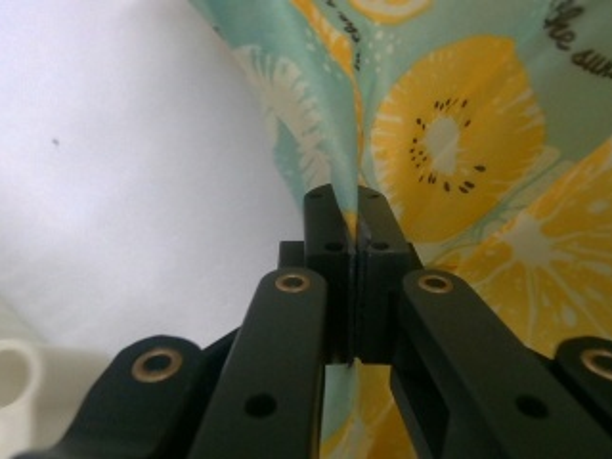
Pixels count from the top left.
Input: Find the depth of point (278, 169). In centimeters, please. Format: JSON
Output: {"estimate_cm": 15.9}
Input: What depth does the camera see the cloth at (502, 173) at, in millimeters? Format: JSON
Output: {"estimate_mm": 138}
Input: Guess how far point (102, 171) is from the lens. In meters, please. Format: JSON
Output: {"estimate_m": 0.158}
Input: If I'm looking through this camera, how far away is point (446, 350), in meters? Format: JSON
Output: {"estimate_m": 0.060}
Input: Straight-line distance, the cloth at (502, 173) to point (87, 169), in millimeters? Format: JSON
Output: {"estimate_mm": 150}
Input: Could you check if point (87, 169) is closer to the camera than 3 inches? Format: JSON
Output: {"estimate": false}
